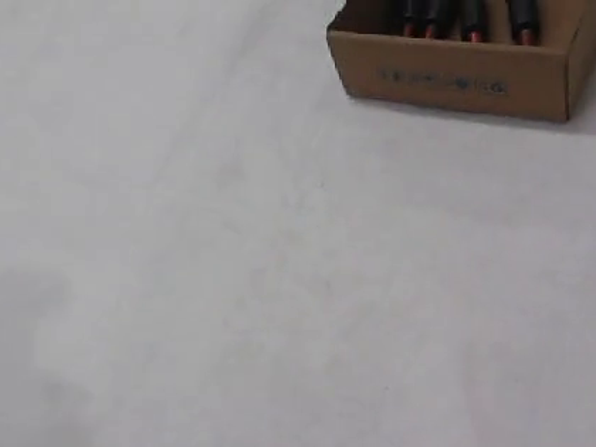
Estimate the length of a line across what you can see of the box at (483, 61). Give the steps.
True size: about 14.9 cm
Edges: (334, 61), (595, 61)
Apparent size = 595 - 334 = 261 px
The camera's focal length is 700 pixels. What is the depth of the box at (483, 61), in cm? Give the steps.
Distance from the camera = focal length * true size / apparent size = 700 * 14.9 / 261 = 40.0 cm
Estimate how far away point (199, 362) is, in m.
0.387
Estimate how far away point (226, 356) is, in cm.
38.4
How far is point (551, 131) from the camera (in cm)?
38.9
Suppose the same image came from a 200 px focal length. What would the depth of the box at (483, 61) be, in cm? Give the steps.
Distance from the camera = focal length * true size / apparent size = 200 * 14.9 / 261 = 11.4 cm
